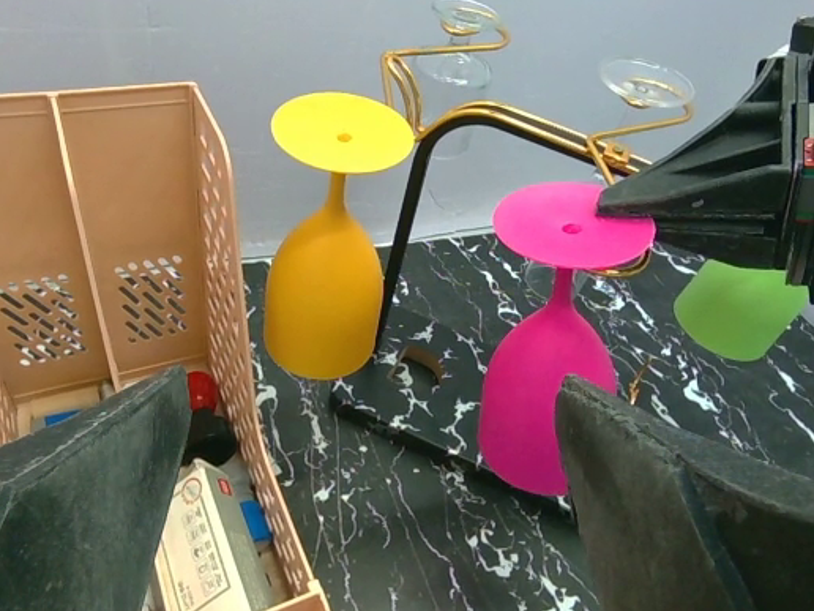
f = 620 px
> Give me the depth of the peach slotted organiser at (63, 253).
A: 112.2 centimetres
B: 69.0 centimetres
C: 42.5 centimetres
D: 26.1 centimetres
C
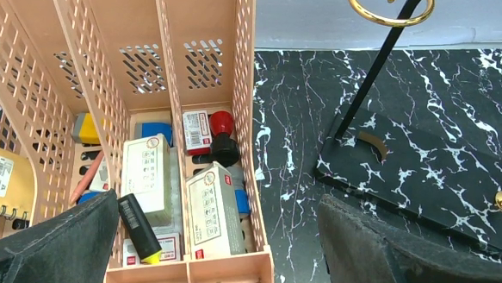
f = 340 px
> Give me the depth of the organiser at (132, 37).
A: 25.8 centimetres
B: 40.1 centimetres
B
